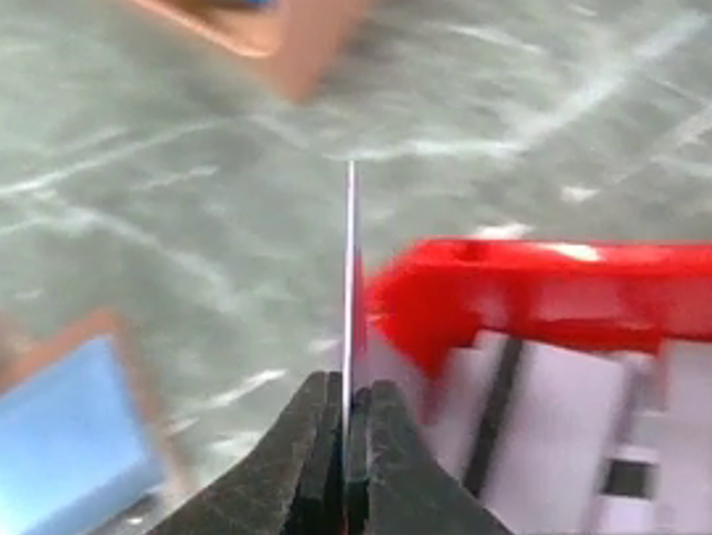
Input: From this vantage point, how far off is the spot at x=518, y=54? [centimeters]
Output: 43.2 centimeters
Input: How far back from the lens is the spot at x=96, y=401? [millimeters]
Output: 426 millimeters
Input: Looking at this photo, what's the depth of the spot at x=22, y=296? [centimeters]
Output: 47.1 centimeters
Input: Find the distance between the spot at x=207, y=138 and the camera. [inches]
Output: 18.4 inches
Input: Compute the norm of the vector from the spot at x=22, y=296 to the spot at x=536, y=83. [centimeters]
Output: 24.6 centimeters
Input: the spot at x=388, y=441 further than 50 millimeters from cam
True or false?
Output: true
